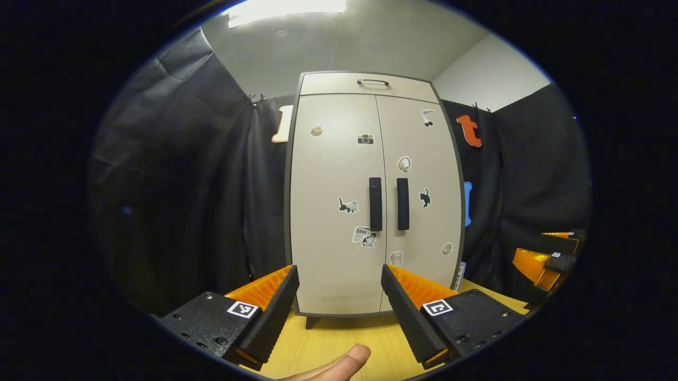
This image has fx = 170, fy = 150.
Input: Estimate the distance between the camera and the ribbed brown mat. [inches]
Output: I can't spot any ribbed brown mat.
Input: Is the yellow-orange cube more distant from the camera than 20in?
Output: There isn't a yellow-orange cube in this view.
